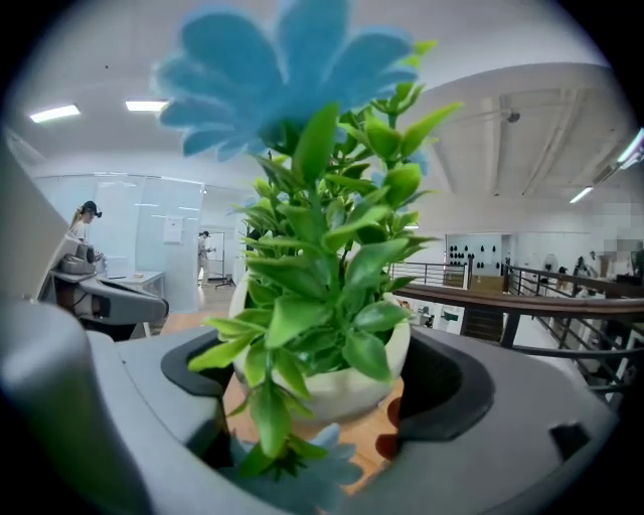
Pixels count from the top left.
Point (199, 185) lies at roughly 2.25 m from the camera.
The direct distance between point (188, 298) and point (436, 157) works out to 6.19 m.
Between point (190, 283) and point (436, 204), the one closer to the camera is point (190, 283).
